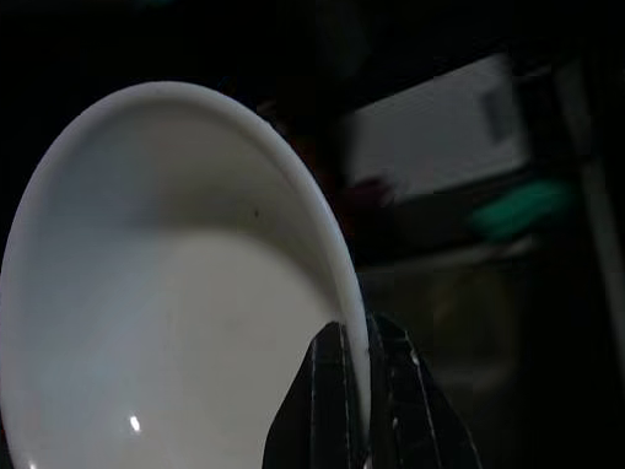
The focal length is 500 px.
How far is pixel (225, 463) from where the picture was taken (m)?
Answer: 0.139
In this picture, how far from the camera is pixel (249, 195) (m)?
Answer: 0.132
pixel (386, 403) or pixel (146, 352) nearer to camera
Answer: pixel (386, 403)
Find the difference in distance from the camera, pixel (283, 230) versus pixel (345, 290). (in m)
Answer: 0.035
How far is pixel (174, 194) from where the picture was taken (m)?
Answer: 0.146
